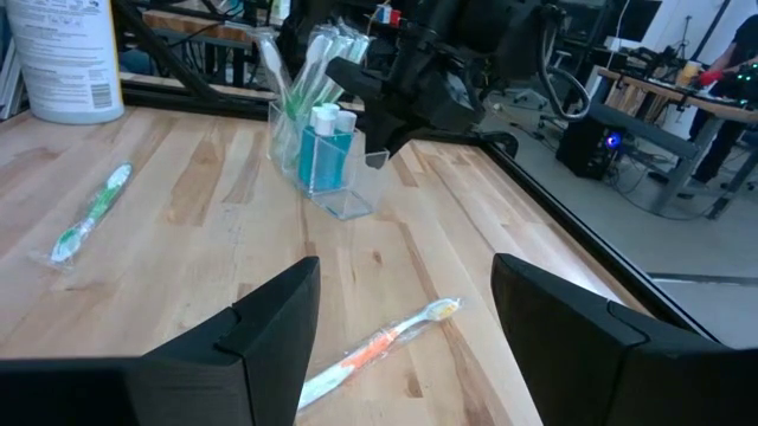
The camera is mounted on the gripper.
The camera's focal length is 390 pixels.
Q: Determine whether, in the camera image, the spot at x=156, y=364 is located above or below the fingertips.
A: below
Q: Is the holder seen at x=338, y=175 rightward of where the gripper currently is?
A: no
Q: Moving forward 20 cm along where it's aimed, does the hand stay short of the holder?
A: yes
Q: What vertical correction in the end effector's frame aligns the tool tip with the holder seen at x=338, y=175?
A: 7.2 cm down
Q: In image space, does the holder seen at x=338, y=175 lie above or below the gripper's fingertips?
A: above
